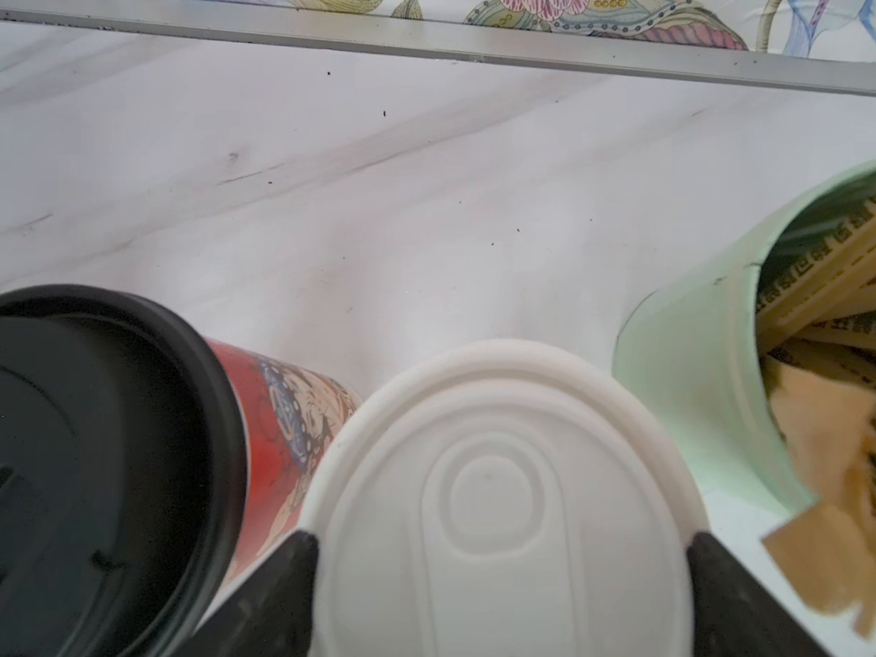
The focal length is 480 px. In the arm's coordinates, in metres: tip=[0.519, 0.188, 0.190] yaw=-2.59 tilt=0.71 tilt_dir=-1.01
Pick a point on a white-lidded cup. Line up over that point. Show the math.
White-lidded cup: at (500, 468)
Spot straight below the gripper: (500, 564)
Offset right in the image ≈ 0.000 m
Offset up in the image ≈ 0.017 m
Image right, in the arm's axes = (cos(yaw), sin(yaw)) = (cos(-2.59), sin(-2.59)) = (-0.852, -0.524)
Image up, in the arm's axes = (-sin(yaw), cos(yaw)) = (0.524, -0.852)
Move = offset right × image right + offset up × image up = 0.000 × (-0.852, -0.524) + 0.017 × (0.524, -0.852) = (0.009, -0.014) m
Target = tip + move = (0.519, 0.188) + (0.009, -0.014) = (0.528, 0.174) m
Distance to move = √(0.009² + (-0.014)²) = 0.017 m
Lined up already (within 0.02 m)? 0.017 < 0.02, so yes
